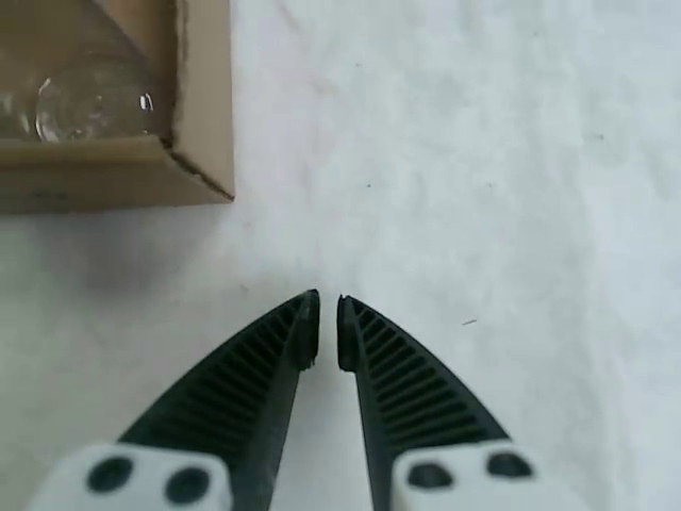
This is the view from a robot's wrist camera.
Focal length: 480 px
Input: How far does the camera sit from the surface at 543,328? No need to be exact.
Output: From the viewpoint of this photo, the surface at 543,328 is 175 mm away.
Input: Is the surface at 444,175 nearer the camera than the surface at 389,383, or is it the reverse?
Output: Out of the surface at 444,175 and the surface at 389,383, closest to the camera is the surface at 389,383.
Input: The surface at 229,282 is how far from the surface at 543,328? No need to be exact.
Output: Going straight from the surface at 543,328 to the surface at 229,282 covers 114 mm.
